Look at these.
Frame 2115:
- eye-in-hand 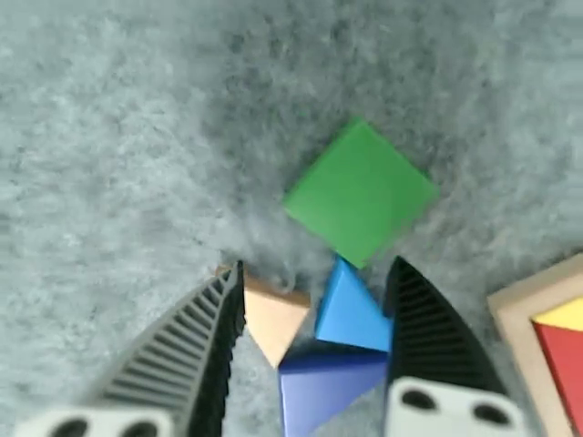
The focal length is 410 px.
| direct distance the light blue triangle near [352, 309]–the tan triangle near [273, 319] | 29 millimetres |
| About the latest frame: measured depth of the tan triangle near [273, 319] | 151 millimetres |
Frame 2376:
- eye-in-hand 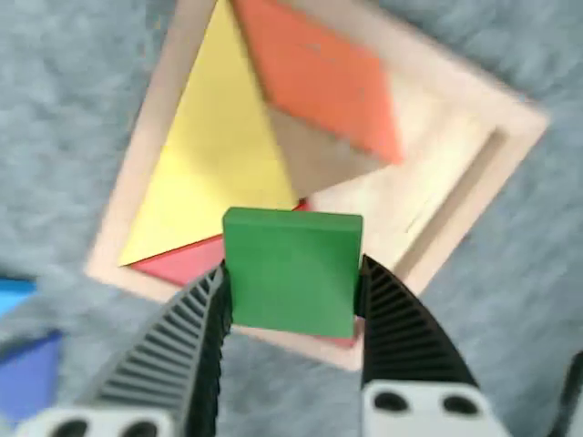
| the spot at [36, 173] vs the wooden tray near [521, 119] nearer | the wooden tray near [521, 119] |
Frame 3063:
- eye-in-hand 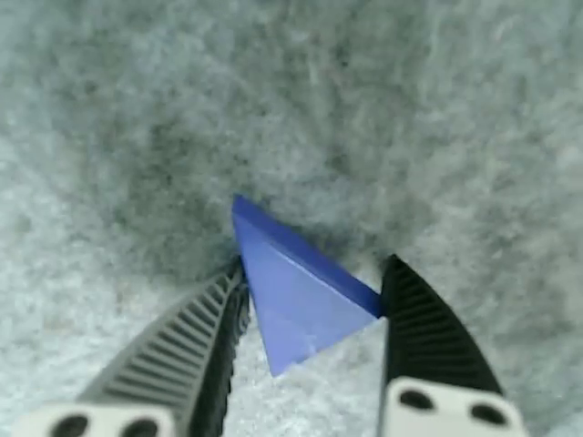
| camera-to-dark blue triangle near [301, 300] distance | 107 millimetres |
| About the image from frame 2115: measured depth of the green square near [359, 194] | 137 millimetres |
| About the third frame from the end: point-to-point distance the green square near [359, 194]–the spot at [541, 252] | 71 millimetres |
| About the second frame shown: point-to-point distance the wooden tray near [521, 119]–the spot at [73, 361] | 215 millimetres |
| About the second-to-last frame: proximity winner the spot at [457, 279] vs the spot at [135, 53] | the spot at [135, 53] |
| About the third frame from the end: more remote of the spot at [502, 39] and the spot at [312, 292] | the spot at [312, 292] |
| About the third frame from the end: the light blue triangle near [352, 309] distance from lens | 150 millimetres |
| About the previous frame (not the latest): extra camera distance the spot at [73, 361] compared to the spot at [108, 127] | 56 millimetres |
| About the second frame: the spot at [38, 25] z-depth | 133 millimetres |
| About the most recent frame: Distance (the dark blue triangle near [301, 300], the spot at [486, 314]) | 80 millimetres |
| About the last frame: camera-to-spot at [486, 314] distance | 148 millimetres |
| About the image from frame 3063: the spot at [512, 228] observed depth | 122 millimetres |
